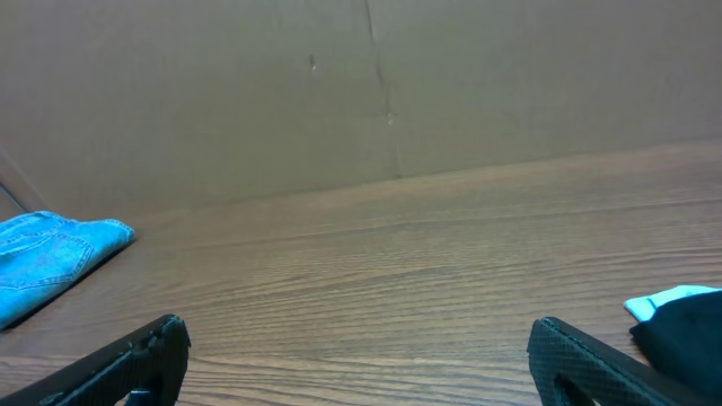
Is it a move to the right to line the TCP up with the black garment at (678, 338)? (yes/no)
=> Yes
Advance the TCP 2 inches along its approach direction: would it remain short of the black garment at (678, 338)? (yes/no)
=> Yes
